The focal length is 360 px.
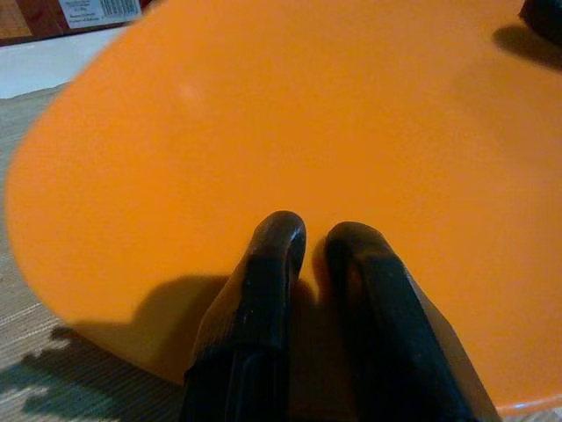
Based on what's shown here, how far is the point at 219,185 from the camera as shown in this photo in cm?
12.9

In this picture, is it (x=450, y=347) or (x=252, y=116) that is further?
(x=252, y=116)

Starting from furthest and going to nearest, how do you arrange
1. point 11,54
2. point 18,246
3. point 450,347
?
point 11,54
point 18,246
point 450,347

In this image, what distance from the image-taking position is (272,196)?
0.403 ft

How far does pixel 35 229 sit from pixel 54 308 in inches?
1.23

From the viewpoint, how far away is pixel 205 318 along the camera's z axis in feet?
0.225

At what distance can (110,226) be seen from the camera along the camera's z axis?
12.2 cm

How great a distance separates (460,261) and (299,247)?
0.151 ft

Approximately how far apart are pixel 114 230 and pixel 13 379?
0.048 meters

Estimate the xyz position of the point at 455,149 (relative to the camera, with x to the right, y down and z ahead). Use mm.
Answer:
(60, -22, 125)

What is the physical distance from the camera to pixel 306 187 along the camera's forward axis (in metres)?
0.124

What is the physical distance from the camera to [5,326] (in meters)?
0.101

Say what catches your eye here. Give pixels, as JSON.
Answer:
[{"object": "plate", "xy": [307, 115]}]

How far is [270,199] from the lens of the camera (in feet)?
0.401

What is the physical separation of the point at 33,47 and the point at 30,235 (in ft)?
0.941

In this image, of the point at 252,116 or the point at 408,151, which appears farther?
the point at 252,116

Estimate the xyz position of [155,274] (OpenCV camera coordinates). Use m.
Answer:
(-0.039, 0.019, 0.109)

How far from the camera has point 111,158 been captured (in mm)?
142
